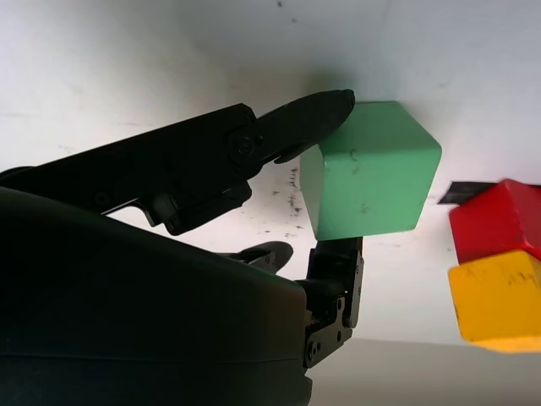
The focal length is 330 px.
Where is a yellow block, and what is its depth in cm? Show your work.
Location: (494, 289)
Edges: (494, 255), (494, 349)
Size in the image = 349 - 255 = 94 px
Real size: about 5.4 cm
Distance = focal length * real size / size in the image = 330 * 5.4 / 94 = 19.0 cm
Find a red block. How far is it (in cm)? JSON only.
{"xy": [499, 222], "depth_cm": 20.3}
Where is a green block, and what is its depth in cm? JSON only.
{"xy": [367, 178], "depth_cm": 12.6}
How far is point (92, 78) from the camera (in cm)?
16.8
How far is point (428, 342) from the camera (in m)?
0.72
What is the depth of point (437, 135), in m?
0.18
